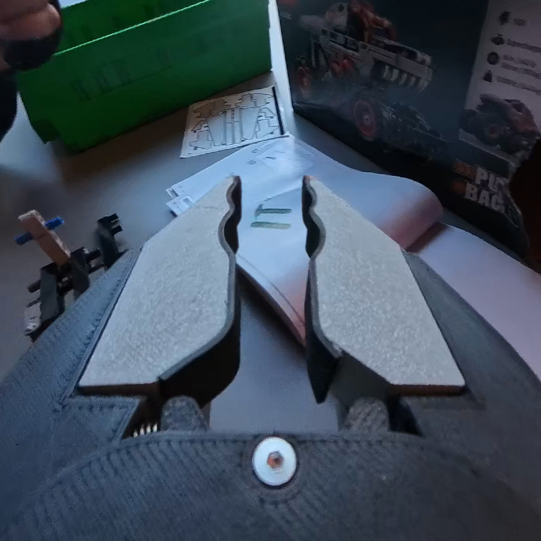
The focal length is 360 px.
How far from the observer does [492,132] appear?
0.601 ft

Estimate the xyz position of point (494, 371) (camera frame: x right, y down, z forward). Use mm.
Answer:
(41, 17, 70)

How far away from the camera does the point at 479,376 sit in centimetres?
6.9

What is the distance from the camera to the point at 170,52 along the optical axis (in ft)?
1.150

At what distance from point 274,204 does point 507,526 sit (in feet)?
0.759

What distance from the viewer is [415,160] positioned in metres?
0.247

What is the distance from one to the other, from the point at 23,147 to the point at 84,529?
0.497 meters

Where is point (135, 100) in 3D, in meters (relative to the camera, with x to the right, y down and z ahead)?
(-0.150, -0.191, 0.370)

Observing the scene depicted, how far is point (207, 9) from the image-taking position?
0.336 metres

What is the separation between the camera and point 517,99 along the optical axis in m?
0.161

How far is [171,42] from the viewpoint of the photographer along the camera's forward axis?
1.127ft

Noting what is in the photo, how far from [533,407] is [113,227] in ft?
0.980

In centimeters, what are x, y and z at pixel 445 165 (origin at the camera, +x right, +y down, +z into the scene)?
(11.3, -7.1, 22.5)

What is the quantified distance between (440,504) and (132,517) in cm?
3.9

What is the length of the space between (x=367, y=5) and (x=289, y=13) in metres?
0.098

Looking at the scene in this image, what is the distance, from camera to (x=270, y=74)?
427 millimetres

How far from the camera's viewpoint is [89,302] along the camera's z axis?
82mm
